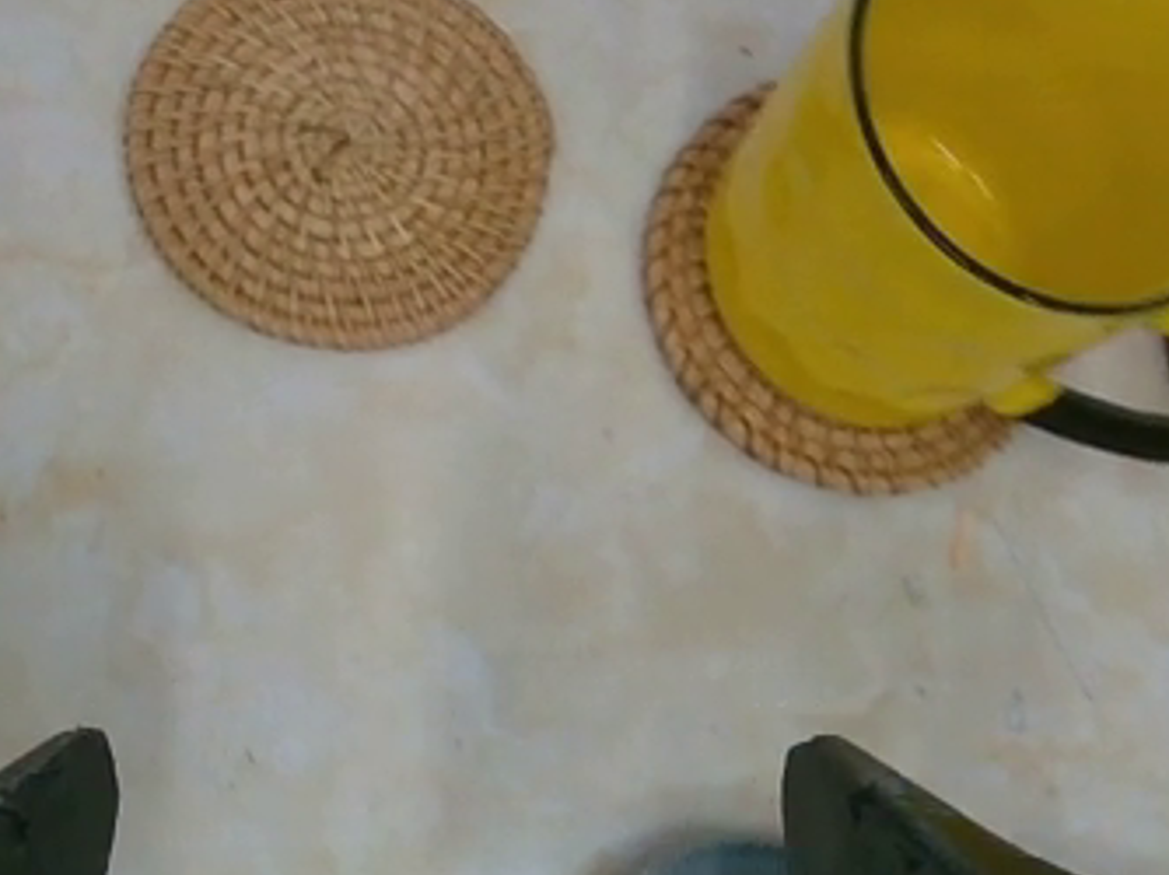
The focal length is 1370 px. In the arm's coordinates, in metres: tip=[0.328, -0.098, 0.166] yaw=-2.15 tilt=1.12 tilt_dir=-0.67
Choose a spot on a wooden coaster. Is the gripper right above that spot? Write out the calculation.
Wooden coaster: pixel (792, 439)
Spot straight below the gripper: (336, 850)
Error right in the picture: about 0.105 m
Error up in the picture: about 0.096 m
Picture right, in the arm's axes = (cos(yaw), sin(yaw)) = (cos(-2.15), sin(-2.15)) = (-0.547, -0.837)
Picture up, in the arm's axes = (-sin(yaw), cos(yaw)) = (0.837, -0.547)
Move = error right * picture right + error up * picture up = 0.105 * (-0.547, -0.837) + 0.096 * (0.837, -0.547) = (0.023, -0.140) m
Target = tip + move = (0.328, -0.098) + (0.023, -0.140) = (0.351, -0.238) m
Length of the move = sqrt(0.023^2 + (-0.140)^2) = 0.142 m
Lined up (within 0.02 m)? 0.142 >= 0.02, so no
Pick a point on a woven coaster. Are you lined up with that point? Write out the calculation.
Woven coaster: pixel (341, 138)
Spot straight below the gripper: (336, 850)
Error right in the picture: about -0.004 m
Error up in the picture: about 0.161 m
Picture right, in the arm's axes = (cos(yaw), sin(yaw)) = (cos(-2.15), sin(-2.15)) = (-0.547, -0.837)
Picture up, in the arm's axes = (-sin(yaw), cos(yaw)) = (0.837, -0.547)
Move = error right * picture right + error up * picture up = -0.004 * (-0.547, -0.837) + 0.161 * (0.837, -0.547) = (0.137, -0.085) m
Target = tip + move = (0.328, -0.098) + (0.137, -0.085) = (0.465, -0.183) m
Length of the move = sqrt(0.137^2 + (-0.085)^2) = 0.161 m
Lined up (within 0.02 m)? 0.161 >= 0.02, so no
